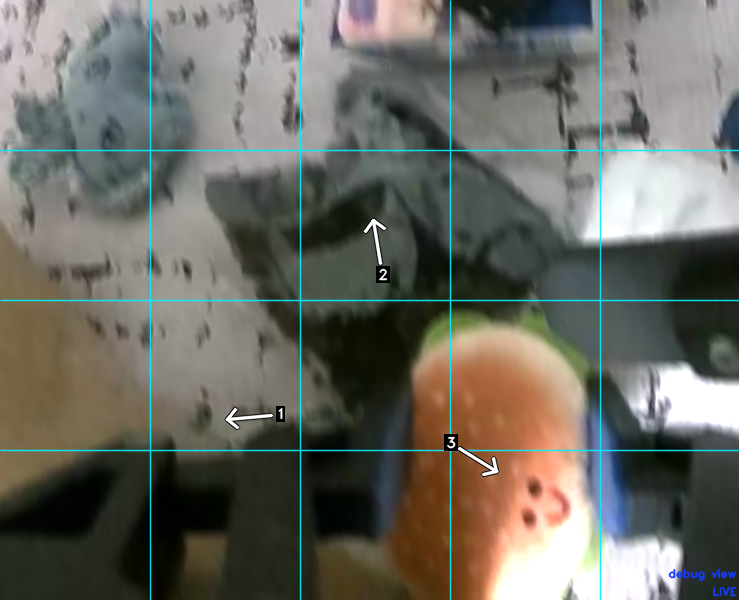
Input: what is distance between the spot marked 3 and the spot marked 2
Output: 6.8 centimeters
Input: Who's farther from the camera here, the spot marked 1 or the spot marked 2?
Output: the spot marked 1
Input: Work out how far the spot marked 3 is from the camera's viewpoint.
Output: 13.1 centimeters
